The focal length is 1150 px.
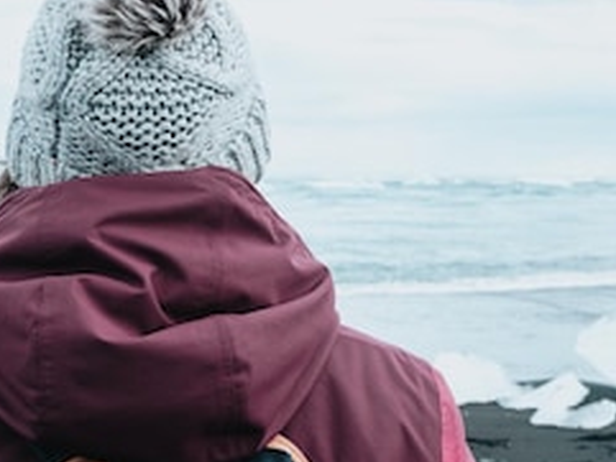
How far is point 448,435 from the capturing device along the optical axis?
1488mm

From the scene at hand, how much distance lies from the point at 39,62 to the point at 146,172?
0.23 m

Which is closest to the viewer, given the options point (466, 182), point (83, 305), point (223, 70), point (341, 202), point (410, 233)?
point (83, 305)

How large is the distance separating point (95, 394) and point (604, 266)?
1816 cm

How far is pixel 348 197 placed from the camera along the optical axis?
36595 millimetres

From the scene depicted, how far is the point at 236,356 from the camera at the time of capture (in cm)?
120

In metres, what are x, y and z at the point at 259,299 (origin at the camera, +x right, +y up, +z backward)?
(-0.06, -0.08, -1.29)

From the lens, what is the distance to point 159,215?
1.25m

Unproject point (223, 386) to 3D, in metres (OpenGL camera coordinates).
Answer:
(-0.09, -0.16, -1.19)

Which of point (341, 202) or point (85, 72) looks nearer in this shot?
point (85, 72)

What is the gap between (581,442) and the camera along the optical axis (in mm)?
6997

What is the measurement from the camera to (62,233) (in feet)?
4.00

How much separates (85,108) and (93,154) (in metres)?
0.06

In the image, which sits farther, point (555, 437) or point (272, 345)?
point (555, 437)

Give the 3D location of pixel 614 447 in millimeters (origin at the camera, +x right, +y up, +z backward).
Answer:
(1714, -1226, -6869)

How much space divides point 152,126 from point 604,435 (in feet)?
20.7

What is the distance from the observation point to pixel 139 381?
3.81ft

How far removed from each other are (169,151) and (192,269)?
0.16 meters

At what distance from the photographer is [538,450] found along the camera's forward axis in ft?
22.2

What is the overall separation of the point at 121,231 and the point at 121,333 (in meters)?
0.12

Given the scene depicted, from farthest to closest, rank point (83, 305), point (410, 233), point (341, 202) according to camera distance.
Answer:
1. point (341, 202)
2. point (410, 233)
3. point (83, 305)

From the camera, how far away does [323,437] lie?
139 cm
